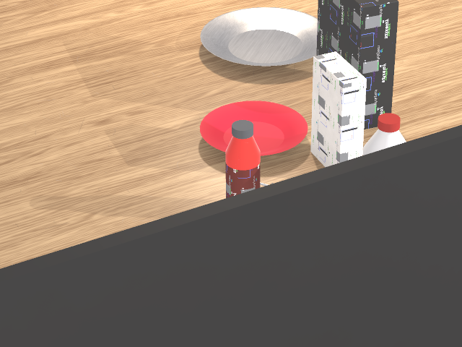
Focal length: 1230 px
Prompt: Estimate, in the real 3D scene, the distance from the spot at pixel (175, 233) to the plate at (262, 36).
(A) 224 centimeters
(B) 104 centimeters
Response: B

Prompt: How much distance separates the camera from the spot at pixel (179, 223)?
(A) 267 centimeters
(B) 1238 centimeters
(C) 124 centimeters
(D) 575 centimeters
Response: C

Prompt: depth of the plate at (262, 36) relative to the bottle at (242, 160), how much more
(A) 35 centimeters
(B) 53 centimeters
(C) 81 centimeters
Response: B

